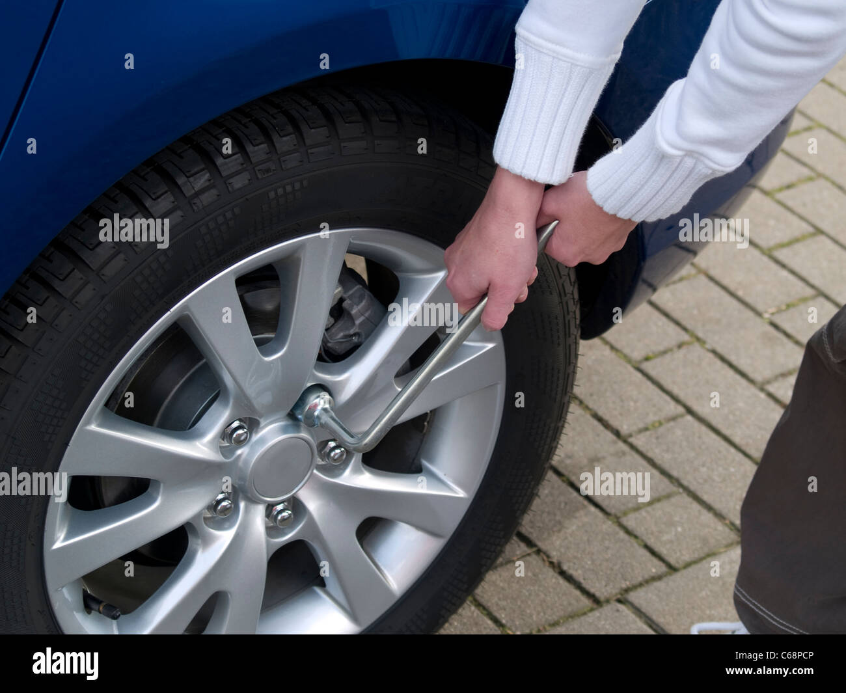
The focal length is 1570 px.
The white knit cuff seen at column 547, row 108 is how far from the wheel spoke seen at column 121, row 527?
(1) 0.17 m
(2) 0.10 m
(3) 0.46 m
(4) 0.28 m
3
distance from camera to the brake caliper seen at column 350, row 316?
(1) 2.94 m
(2) 14.14 m
(3) 6.44 m
(4) 1.34 m
4
What's the distance from my viewpoint to the wheel spoke seen at column 121, row 527?
(1) 2.30 m
(2) 1.22 m
2
Which one is closer to the lens, the spot at pixel column 433, row 515 or the white knit cuff seen at column 547, row 108, in this image?
(1) the white knit cuff seen at column 547, row 108
(2) the spot at pixel column 433, row 515
1
Compute the norm of the vector from the wheel hub cap seen at column 278, row 462 to the spot at pixel column 358, row 505.
(1) 0.23 m
(2) 0.12 m
2
